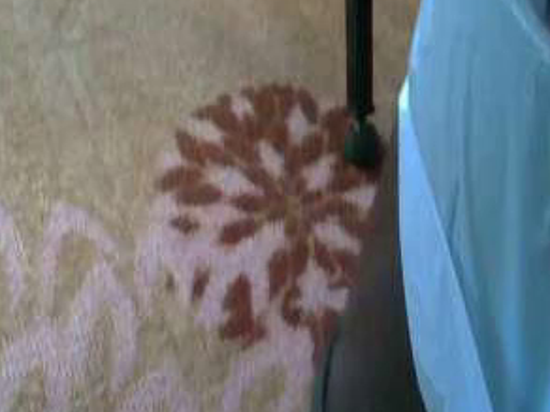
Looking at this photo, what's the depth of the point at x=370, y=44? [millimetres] 489 millimetres
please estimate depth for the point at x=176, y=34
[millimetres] 567 millimetres
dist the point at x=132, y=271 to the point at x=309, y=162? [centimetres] 16.0 centimetres
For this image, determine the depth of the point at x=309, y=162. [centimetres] 50.3 centimetres
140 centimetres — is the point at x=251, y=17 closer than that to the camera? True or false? true
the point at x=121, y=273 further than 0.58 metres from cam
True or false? false
